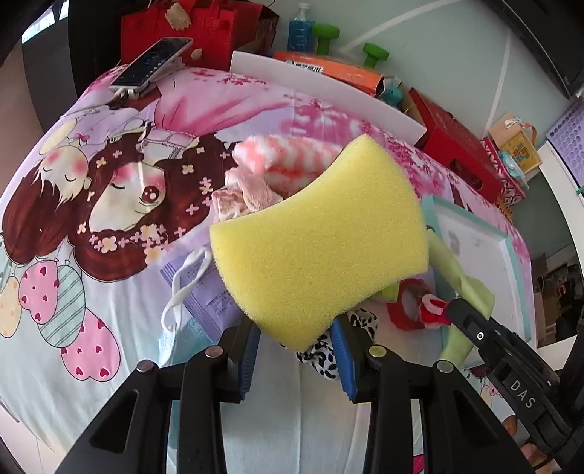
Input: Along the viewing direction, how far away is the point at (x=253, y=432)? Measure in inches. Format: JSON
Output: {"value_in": 4.9}
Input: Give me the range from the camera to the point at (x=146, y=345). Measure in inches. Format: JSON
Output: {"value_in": 5.3}
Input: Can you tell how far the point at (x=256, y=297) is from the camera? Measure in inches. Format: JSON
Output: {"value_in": 3.7}
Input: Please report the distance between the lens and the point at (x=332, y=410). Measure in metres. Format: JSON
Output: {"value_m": 0.148}
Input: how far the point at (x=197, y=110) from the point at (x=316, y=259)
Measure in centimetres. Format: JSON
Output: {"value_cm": 28.0}
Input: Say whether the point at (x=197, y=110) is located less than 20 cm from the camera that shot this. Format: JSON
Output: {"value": false}
